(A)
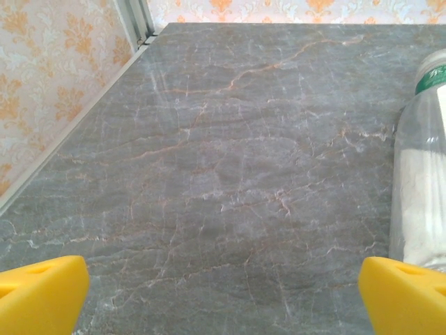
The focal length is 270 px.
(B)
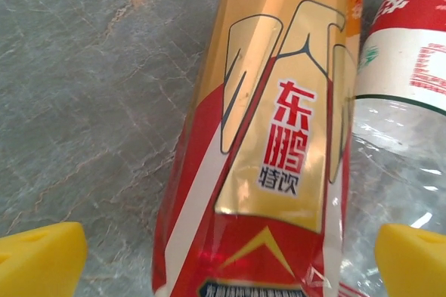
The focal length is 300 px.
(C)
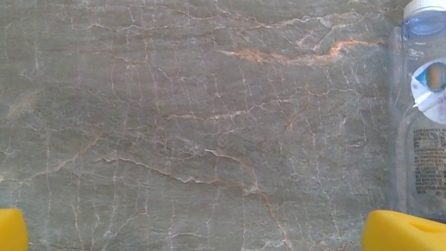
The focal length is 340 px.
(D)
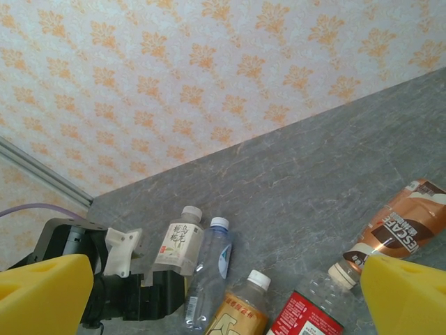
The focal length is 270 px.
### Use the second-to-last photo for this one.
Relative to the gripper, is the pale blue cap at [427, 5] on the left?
no

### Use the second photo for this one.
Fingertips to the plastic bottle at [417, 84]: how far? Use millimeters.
96

